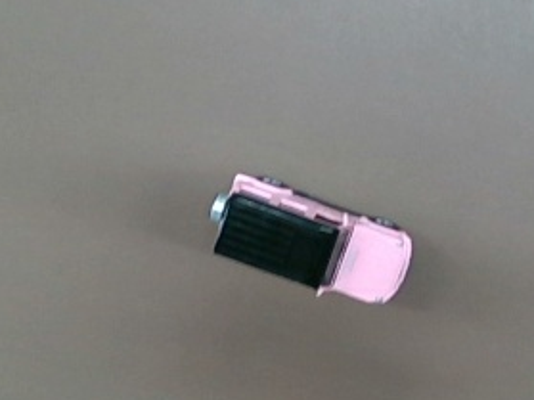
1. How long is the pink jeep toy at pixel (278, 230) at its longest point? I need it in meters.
0.130 m
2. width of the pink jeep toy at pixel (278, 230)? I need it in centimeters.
5.2 cm
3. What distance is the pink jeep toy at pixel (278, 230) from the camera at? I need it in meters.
0.458 m
